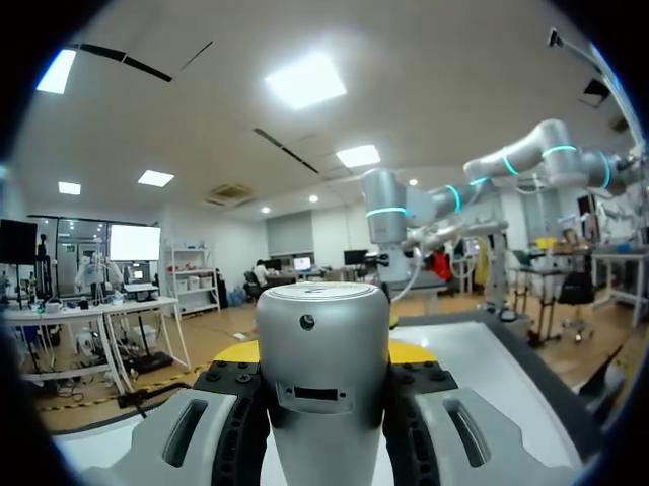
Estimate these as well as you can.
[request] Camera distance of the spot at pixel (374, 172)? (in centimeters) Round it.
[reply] 51 cm
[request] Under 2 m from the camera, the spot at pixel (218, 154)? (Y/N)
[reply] N
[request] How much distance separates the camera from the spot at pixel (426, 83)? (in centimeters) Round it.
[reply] 154 cm
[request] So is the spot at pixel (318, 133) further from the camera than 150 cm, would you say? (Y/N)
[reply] Y
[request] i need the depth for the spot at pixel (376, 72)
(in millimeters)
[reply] 1472 mm
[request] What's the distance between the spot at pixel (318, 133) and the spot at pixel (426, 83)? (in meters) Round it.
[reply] 1.51 m
